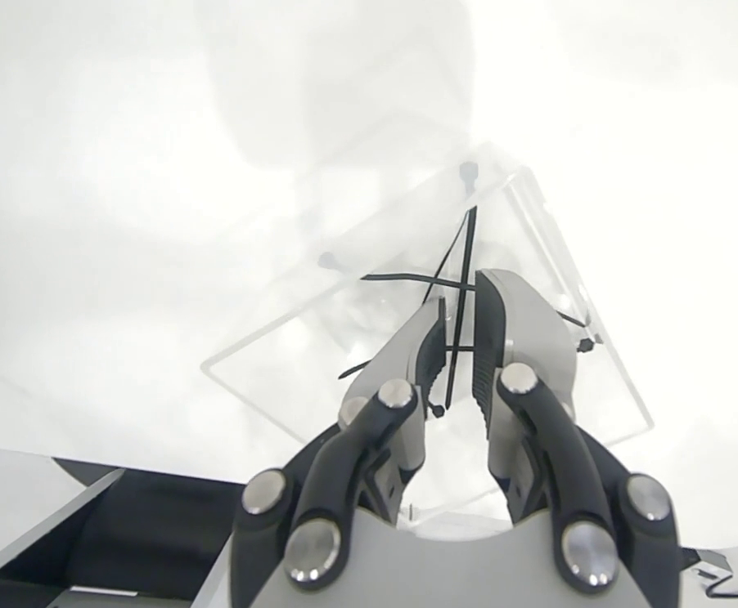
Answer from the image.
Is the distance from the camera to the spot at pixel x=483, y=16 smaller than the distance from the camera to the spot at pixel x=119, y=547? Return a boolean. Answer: true
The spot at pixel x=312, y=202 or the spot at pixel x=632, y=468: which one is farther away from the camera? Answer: the spot at pixel x=632, y=468
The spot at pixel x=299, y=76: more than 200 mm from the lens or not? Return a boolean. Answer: false
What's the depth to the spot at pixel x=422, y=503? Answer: approx. 199 mm
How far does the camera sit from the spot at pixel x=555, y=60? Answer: approx. 88 mm
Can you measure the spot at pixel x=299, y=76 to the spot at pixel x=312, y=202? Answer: approx. 35 mm
